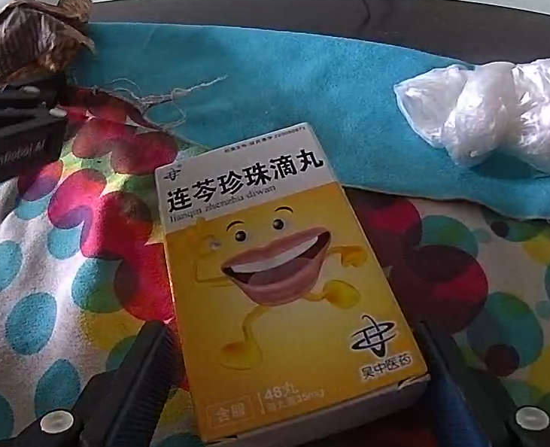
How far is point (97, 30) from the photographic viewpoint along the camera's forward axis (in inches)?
10.04

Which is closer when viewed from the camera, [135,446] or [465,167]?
[135,446]

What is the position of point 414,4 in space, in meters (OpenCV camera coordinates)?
(0.082, -0.129, 0.243)

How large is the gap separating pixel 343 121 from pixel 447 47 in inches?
3.27

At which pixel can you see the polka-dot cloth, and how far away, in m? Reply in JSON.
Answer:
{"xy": [6, 302], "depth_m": 0.149}

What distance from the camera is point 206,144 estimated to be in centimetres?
18.3

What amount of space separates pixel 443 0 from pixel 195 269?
0.232 meters

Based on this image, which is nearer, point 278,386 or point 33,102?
point 278,386

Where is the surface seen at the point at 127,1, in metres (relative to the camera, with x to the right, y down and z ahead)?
(-0.112, -0.166, 0.306)

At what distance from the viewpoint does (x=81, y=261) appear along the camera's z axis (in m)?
0.155

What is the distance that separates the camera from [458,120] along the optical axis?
136mm

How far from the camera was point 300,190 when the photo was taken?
0.121 metres

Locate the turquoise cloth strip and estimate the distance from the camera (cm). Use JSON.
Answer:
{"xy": [293, 91], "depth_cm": 19.5}

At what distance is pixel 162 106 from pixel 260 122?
5.1 cm

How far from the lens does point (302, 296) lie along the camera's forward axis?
103 millimetres

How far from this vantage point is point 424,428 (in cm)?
10.6

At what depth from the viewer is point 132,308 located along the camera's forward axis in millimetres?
141

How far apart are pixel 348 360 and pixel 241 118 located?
12.5 cm

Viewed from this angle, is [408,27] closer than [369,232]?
No
